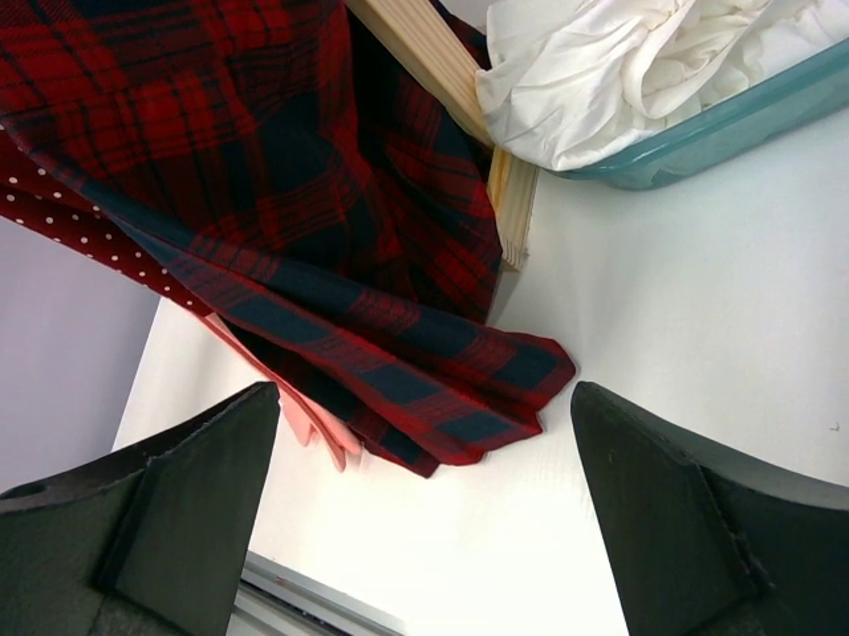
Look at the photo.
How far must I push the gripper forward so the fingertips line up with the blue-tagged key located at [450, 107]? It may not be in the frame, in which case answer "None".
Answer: None
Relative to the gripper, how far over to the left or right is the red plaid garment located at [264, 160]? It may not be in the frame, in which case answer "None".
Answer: left by 8.2 cm
